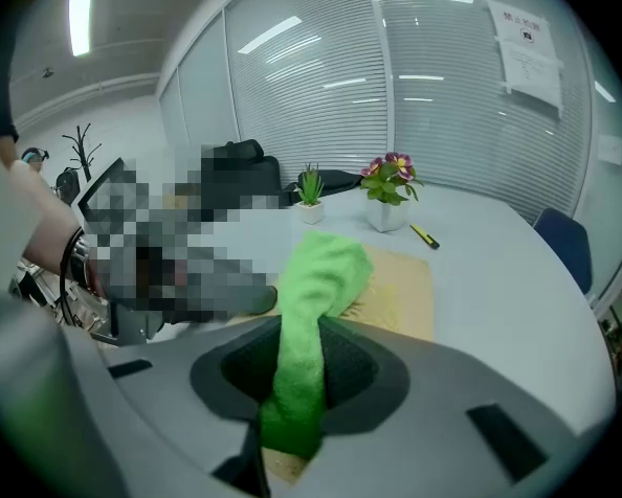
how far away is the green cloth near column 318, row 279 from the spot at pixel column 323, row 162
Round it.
35 inches
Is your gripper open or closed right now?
Closed on something
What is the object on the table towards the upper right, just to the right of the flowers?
It is a yellow and black tool that looks like a utility knife or a marker.
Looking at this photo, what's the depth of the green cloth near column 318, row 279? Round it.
4 inches
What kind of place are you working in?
I'm at a light-coloured table in an office-like room with glass partitions and blinds.
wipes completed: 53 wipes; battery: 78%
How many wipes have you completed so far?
53 wipes
